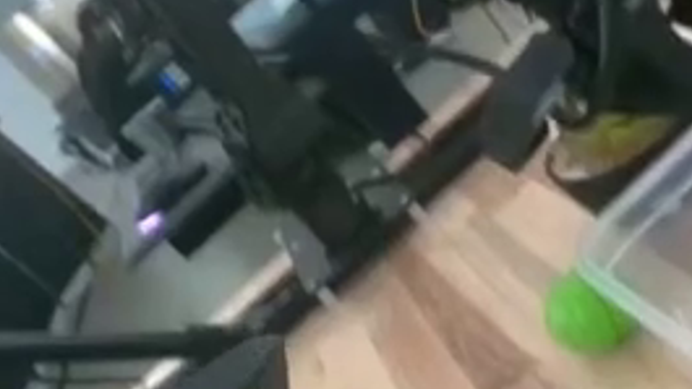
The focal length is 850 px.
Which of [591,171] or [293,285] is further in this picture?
[293,285]

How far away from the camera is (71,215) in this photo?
4960 millimetres

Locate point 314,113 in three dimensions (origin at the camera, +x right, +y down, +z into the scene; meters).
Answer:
(-0.024, -0.067, 0.720)

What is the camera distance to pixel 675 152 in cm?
41.5

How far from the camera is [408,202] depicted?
2.416ft

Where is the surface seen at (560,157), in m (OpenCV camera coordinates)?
(0.130, -0.022, 0.503)

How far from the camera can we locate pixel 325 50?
3.714 feet

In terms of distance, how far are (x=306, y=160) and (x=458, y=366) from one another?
266 millimetres

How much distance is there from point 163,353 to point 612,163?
444 mm

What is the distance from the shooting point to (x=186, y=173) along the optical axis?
45.01 inches

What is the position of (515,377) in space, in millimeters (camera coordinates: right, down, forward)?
(99, 106, 484)

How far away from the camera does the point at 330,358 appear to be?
2.193 ft

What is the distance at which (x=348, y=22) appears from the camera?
112.9cm

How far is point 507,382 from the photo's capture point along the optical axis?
1.593ft

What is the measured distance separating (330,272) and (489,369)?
0.251 m

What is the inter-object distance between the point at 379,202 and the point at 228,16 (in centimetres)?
21.9

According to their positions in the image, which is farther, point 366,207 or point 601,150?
point 366,207

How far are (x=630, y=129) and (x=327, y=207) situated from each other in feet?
1.118

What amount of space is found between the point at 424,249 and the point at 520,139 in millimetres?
385

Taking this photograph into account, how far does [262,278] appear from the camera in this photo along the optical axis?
877 millimetres

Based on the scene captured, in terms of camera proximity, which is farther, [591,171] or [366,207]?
[366,207]
